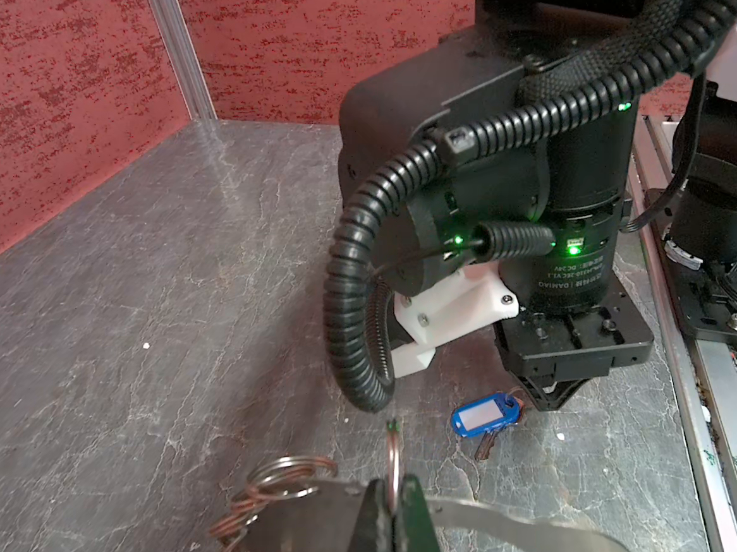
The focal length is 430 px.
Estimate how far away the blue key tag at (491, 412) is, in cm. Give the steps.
True size ≈ 5.0 cm
Edge pixels: (452, 428), (518, 403)
Size in the image = sqrt((518 - 452)^2 + (428 - 403)^2) = 71 px
Distance from the camera = focal length * true size / size in the image = 430 * 5.0 / 71 = 30.3 cm
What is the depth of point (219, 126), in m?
0.75
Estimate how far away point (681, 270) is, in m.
0.37
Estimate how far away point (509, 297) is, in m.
0.21
